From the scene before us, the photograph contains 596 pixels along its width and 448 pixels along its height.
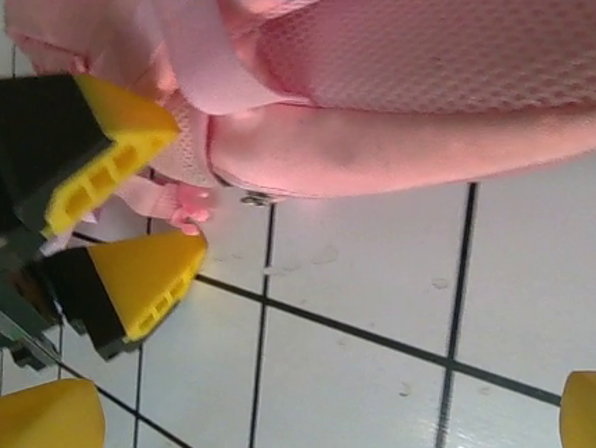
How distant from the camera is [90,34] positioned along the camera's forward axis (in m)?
0.25

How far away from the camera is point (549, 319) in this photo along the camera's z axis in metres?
0.19

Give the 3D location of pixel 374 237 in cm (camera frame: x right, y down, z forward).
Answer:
(3.2, 0.5, 23.2)

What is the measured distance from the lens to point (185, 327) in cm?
31.7

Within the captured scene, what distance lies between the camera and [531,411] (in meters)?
0.19

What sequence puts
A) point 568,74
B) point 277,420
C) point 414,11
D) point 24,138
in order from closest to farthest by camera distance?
1. point 568,74
2. point 414,11
3. point 24,138
4. point 277,420

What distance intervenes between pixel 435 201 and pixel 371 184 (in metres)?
0.06

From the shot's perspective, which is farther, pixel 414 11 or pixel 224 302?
pixel 224 302

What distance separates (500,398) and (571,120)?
126 millimetres

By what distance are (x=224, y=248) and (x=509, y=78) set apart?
0.20 m

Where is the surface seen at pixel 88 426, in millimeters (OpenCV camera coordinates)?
(-34, 33, 92)

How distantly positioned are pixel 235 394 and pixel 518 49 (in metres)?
0.23

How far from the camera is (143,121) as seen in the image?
0.20 meters

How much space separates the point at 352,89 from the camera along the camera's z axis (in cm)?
15.2

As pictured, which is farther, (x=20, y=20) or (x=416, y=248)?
(x=20, y=20)

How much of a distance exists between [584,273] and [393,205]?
0.249 ft

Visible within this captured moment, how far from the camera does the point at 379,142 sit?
15.0cm

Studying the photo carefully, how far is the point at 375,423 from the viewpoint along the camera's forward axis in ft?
0.78

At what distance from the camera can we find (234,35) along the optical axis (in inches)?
6.87

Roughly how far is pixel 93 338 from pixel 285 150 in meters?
0.16

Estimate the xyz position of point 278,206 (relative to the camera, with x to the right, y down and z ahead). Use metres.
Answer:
(-0.009, -0.009, 0.266)

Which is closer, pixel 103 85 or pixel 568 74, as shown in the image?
pixel 568 74

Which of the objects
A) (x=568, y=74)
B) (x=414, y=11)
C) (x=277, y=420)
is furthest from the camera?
(x=277, y=420)
